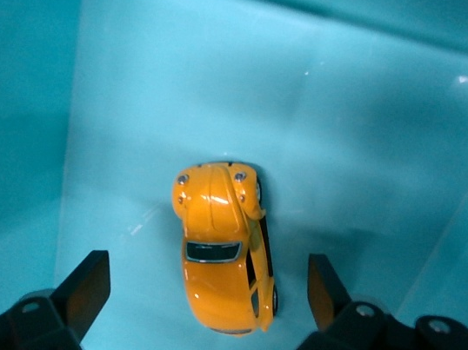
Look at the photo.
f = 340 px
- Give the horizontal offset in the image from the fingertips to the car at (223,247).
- Right: 0.7 cm
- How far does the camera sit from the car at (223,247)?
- 16.7 cm
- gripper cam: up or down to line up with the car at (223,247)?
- Up
